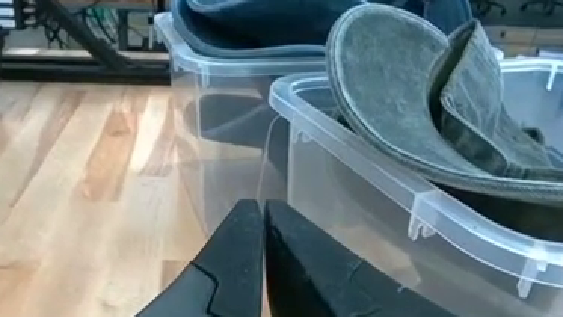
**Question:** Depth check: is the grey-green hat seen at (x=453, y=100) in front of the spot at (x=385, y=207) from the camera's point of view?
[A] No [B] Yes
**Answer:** A

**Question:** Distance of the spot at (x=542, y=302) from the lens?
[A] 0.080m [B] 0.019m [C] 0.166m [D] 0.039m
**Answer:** C

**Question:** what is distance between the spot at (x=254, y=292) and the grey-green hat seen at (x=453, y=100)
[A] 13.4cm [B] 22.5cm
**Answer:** B

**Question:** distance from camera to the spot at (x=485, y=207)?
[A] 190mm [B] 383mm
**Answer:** A

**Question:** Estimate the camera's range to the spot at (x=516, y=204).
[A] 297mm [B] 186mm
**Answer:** B

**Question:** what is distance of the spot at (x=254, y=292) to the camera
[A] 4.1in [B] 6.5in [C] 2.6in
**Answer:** C

